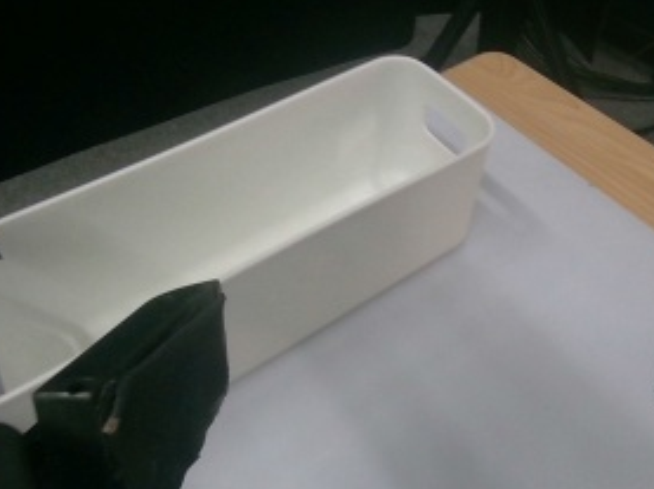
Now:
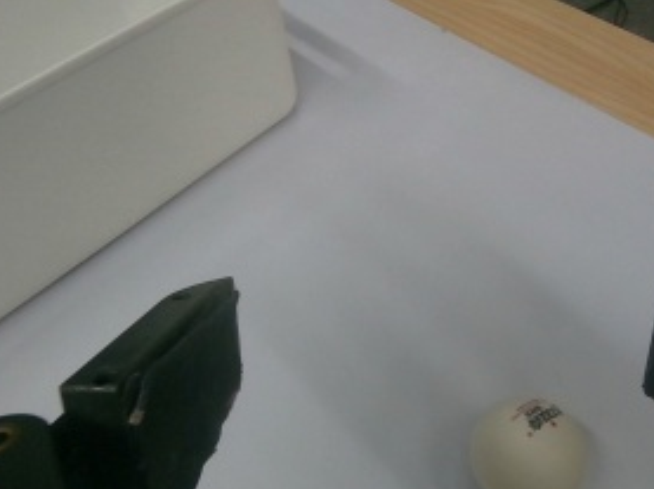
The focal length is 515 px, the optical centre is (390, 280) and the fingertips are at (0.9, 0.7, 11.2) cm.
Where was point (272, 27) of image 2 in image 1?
[472, 182]
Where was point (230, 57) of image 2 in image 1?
[440, 209]
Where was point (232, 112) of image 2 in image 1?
[424, 246]
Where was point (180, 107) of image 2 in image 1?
[394, 243]
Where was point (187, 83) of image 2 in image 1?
[406, 227]
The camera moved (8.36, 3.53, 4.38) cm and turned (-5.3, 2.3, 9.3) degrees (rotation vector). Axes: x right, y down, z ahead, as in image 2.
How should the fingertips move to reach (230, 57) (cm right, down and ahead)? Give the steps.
Same point in image 1: (440, 209)
Lens distortion: small
Without the rotation = (440, 209) rotated by (5.3, -2.3, -9.3) degrees = (404, 155)
Shift in x = 404 - 230 = 174 px
Pixels from centre = 404 - 390 = 14 px
Depth = (focal length * move right - pixels from centre * move ahead) / shift = (515 * 8.36 - 14 * 4.38) / 174 = (4305.4 - 61.32) / 174 = 4244.08 / 174 = 24.4 cm
Right of the camera = (x - centre x) * depth / focal length = (230 - 390) * 24.4 / 515 = -7.6 cm
Down from the camera = (y - centre y) * depth / focal length = (57 - 280) * 24.4 / 515 = -10.6 cm
From the fingertips = (right, down, depth) - fingertips = (-7.6, -10.6, 24.4) - (0.9, 0.7, 11.2) = (-8.5, -11.3, 13.2) cm
Between the fingers? no
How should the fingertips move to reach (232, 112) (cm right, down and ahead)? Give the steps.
Same point in image 1: (424, 246)
Lens distortion: small
Without the rotation = (424, 246) rotated by (5.3, -2.3, -9.3) degrees = (394, 195)
Shift in x = 394 - 232 = 162 px
Pixels from centre = 394 - 390 = 4 px
Depth = (focal length * move right - pixels from centre * move ahead) / shift = (515 * 8.36 - 4 * 4.38) / 162 = (4305.4 - 17.52) / 162 = 4287.88 / 162 = 26.5 cm
Right of the camera = (x - centre x) * depth / focal length = (232 - 390) * 26.5 / 515 = -8.1 cm
Down from the camera = (y - centre y) * depth / focal length = (112 - 280) * 26.5 / 515 = -8.6 cm
From the fingertips = (right, down, depth) - fingertips = (-8.1, -8.6, 26.5) - (0.9, 0.7, 11.2) = (-9.0, -9.3, 15.3) cm
Between the fingers? no
